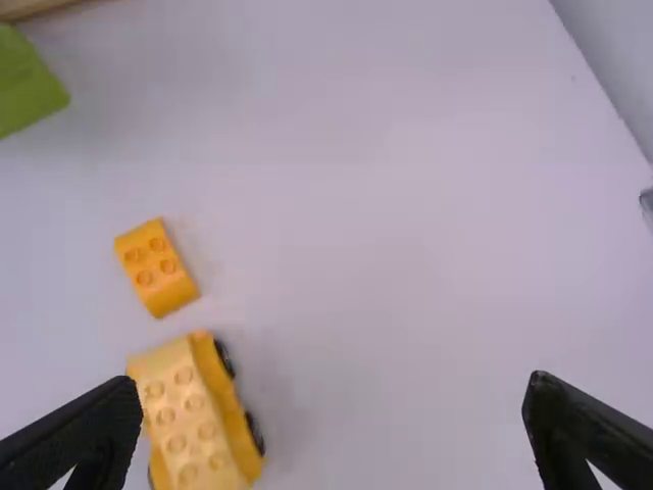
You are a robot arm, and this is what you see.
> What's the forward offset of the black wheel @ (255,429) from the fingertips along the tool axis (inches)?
Around 3.5 inches forward.
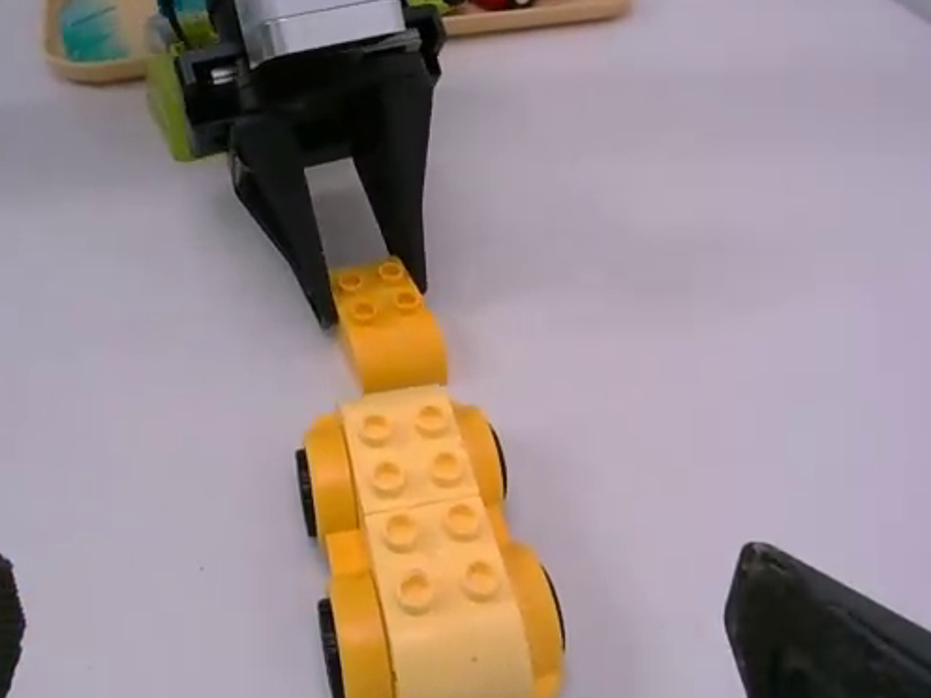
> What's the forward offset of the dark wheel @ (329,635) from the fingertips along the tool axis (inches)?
Around 2.4 inches forward.
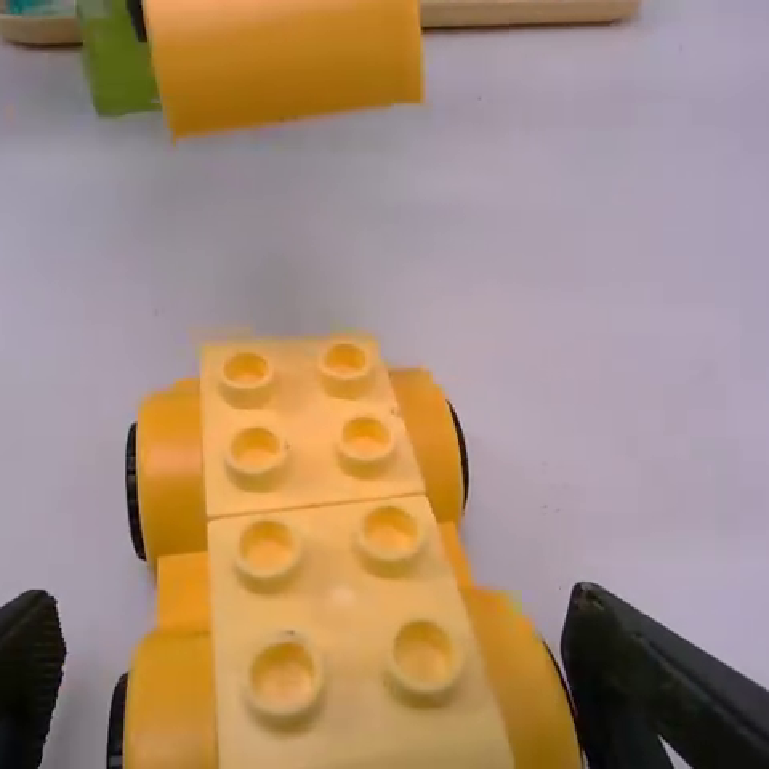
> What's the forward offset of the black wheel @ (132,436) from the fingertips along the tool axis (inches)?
Around 1.2 inches forward.
